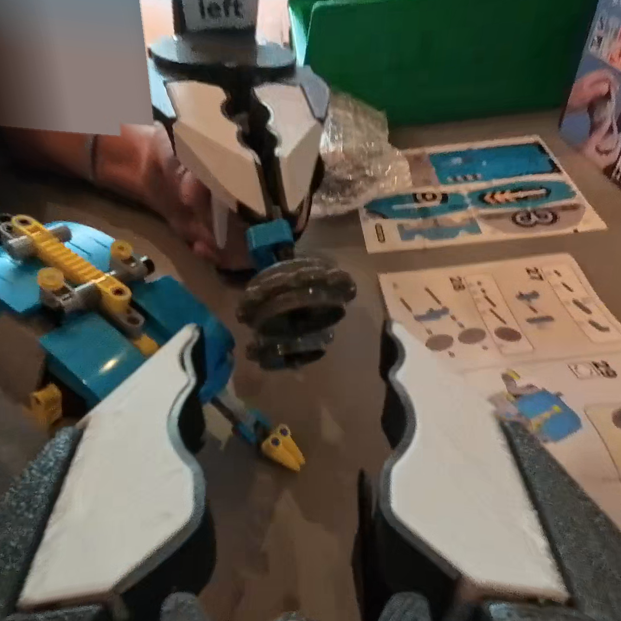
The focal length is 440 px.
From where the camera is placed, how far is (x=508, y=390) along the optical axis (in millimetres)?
223

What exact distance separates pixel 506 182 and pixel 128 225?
1.001 feet

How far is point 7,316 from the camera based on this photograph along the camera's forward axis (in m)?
0.156

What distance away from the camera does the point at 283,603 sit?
0.554ft

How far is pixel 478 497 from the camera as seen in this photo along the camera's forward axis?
0.072 metres

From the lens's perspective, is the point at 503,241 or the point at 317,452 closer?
the point at 317,452

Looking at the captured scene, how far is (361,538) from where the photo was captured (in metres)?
0.185

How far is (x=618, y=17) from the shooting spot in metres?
0.329

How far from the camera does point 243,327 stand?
28.0 cm

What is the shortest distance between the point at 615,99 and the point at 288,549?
0.377 meters

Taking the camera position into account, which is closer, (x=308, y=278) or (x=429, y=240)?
(x=308, y=278)

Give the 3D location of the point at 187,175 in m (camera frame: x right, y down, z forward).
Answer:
(-0.059, -0.061, 0.216)

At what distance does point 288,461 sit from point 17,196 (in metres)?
0.364

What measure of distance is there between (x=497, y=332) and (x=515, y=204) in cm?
13.6

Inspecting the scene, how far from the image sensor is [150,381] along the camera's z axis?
0.101 meters

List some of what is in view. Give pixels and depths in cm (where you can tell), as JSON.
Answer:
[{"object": "green bin", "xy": [444, 35], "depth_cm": 38.2}, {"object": "sticker sheet", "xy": [477, 204], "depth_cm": 35.2}, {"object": "open instruction booklet", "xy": [539, 356], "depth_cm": 24.2}, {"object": "crumpled clear bag", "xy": [359, 159]}, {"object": "yellow toothed rack", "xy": [69, 263], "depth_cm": 16.7}, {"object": "dark grey gear wheel", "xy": [295, 312], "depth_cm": 13.5}]

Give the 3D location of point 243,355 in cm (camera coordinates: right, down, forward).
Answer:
(-4.1, 3.0, 26.4)

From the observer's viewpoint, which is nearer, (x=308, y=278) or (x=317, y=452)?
(x=308, y=278)
